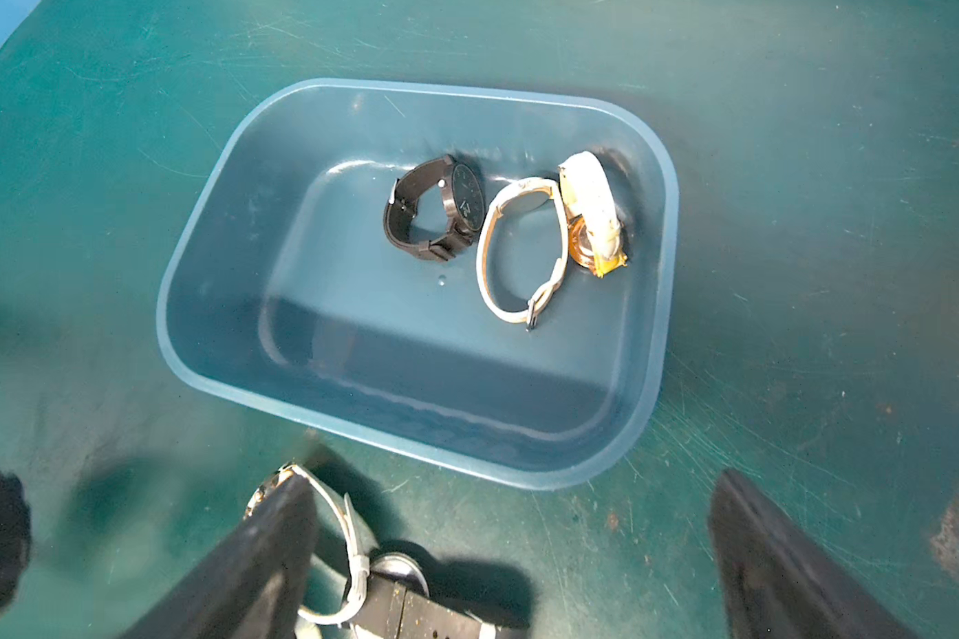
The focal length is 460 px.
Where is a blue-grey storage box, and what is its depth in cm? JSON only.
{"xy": [315, 326], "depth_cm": 28.1}
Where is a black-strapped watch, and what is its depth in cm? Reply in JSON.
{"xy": [448, 174], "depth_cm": 25.7}
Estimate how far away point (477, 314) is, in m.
0.27
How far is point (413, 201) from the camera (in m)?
0.29
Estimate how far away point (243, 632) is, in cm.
7.9
